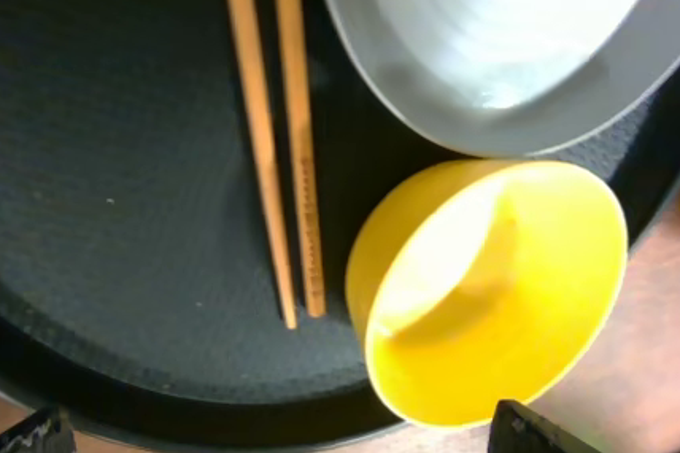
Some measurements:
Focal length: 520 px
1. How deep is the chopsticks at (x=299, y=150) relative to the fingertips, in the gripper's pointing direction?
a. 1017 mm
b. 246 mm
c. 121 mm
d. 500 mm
c. 121 mm
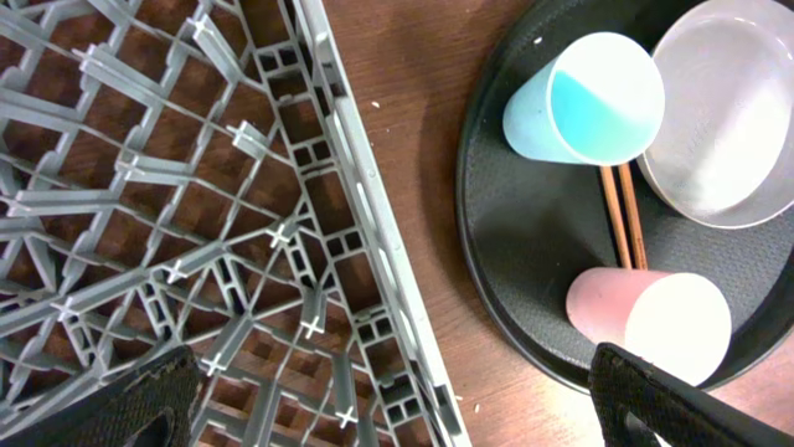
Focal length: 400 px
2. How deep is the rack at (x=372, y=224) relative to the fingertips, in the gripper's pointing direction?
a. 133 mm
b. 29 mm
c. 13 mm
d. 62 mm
a. 133 mm
